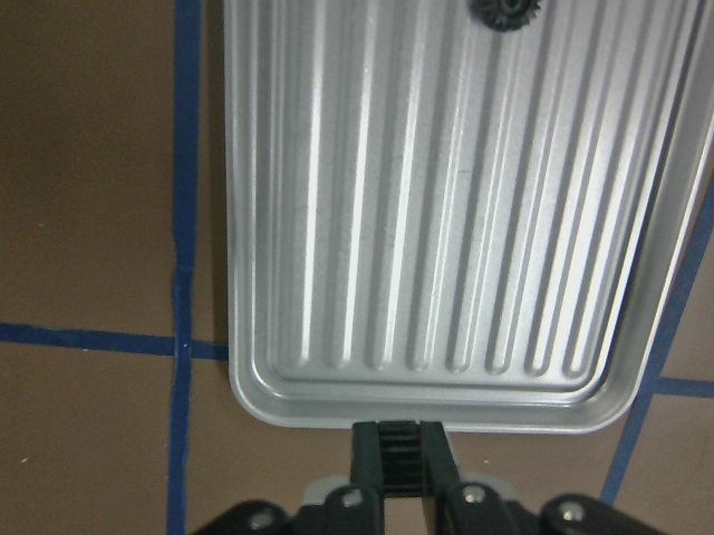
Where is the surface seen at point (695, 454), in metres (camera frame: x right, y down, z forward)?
(0.191, 0.106, 0.293)

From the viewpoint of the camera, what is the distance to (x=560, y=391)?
26.9 centimetres

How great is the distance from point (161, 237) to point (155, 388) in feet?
0.253

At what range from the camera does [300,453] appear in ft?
0.891

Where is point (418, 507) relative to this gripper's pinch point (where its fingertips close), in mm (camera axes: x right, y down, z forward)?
(21, 76, 128)

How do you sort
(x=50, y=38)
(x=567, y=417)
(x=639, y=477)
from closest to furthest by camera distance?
(x=50, y=38)
(x=567, y=417)
(x=639, y=477)

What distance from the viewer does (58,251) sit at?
0.228 m

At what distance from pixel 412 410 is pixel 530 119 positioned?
14.9cm

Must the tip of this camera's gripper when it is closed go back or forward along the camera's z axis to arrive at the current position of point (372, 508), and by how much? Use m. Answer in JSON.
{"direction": "back", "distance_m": 0.051}

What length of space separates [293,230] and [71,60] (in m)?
0.109

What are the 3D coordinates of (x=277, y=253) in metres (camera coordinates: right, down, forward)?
(-0.037, -0.006, 0.234)

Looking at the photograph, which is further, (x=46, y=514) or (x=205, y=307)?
(x=46, y=514)

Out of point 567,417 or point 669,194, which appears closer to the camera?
point 669,194

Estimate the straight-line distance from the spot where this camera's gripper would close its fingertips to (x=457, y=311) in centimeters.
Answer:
10.3

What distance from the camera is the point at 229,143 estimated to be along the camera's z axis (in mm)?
215

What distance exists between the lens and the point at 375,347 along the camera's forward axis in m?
0.253

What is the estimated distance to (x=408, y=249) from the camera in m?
0.237

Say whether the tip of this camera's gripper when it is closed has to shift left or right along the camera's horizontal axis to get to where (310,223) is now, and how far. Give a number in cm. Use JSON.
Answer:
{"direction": "left", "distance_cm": 3.3}

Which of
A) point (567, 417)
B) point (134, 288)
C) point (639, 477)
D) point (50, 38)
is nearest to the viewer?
point (50, 38)

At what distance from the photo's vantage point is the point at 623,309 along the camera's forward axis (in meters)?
0.255

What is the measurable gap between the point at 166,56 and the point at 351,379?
166mm

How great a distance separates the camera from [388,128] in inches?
8.62

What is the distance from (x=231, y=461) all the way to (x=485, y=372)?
0.139 metres

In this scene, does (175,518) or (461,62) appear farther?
(175,518)

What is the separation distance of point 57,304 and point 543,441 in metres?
0.253

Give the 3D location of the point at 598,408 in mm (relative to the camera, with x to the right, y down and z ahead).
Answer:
(124, 73, 269)

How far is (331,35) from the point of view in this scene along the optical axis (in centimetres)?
20.5
